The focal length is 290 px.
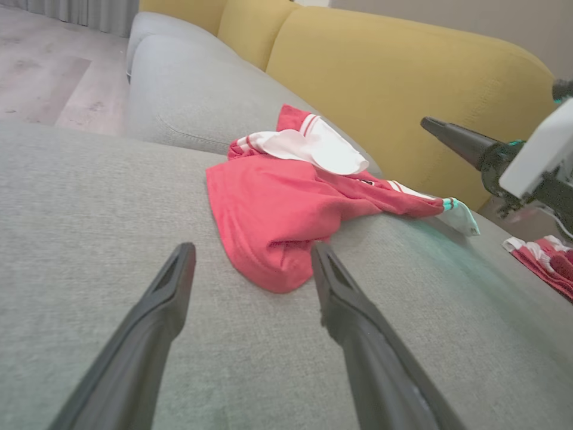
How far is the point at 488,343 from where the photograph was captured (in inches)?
8.97

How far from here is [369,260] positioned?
24.9cm

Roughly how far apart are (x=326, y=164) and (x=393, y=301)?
0.150 metres

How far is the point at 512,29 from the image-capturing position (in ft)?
2.875

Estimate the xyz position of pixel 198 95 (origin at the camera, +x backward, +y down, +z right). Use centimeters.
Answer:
(-58.7, -24.5, -18.0)

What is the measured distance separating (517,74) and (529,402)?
68.5 cm

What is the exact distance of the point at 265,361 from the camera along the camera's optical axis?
0.139m

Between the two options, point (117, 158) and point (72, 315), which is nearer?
point (72, 315)

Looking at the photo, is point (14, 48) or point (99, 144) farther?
point (14, 48)

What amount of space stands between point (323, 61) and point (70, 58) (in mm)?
1595

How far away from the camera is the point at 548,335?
0.278m

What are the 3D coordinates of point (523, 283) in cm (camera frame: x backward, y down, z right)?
(-35.4, 7.9, 27.0)

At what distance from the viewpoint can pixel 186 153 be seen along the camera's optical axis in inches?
12.65

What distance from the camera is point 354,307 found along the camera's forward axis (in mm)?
78

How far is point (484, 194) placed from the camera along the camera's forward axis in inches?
32.69

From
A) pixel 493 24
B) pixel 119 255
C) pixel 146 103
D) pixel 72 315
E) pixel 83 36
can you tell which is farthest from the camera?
pixel 83 36

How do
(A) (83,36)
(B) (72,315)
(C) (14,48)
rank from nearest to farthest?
(B) (72,315)
(C) (14,48)
(A) (83,36)

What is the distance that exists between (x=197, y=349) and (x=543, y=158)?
0.258 m

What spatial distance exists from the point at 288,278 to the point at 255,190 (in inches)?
3.34

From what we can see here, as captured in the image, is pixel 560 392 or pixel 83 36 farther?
pixel 83 36

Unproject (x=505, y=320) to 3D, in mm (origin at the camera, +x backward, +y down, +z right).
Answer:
(-264, 91, 188)

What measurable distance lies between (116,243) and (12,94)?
1398 mm

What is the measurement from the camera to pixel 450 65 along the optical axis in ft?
2.307
